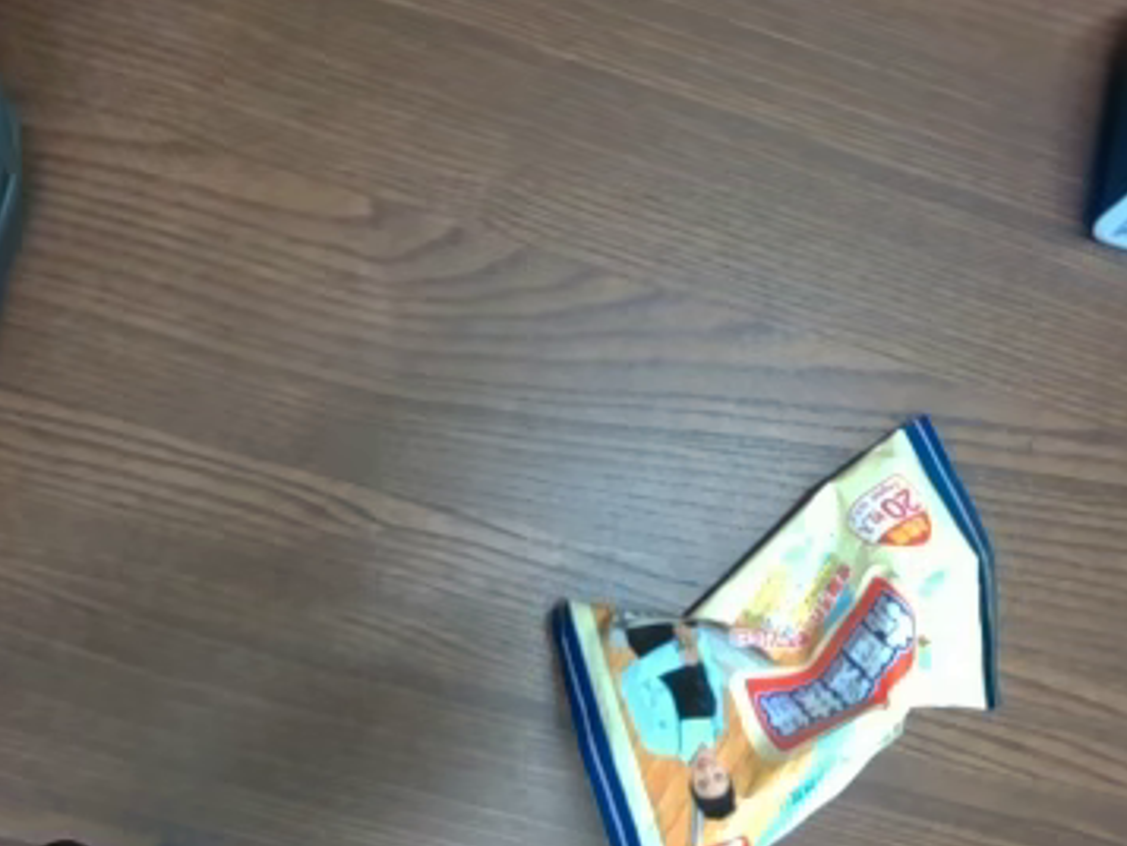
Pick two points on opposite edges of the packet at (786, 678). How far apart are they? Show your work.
Physical size ≈ 19.6 cm
Opposite edges: (594, 781), (993, 569)
Size in pixels = √((993 − 594)² + (781 − 569)²) = 452 px
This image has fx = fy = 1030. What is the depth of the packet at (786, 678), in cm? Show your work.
Distance from the camera = focal length × physical size / size in pixels = 1030 × 19.6 / 452 = 44.7 cm
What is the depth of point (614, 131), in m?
0.46
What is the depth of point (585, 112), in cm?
46.2
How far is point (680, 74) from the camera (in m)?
0.47
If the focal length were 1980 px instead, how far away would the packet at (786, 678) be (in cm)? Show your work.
Distance from the camera = focal length × physical size / size in pixels = 1980 × 19.6 / 452 = 85.9 cm
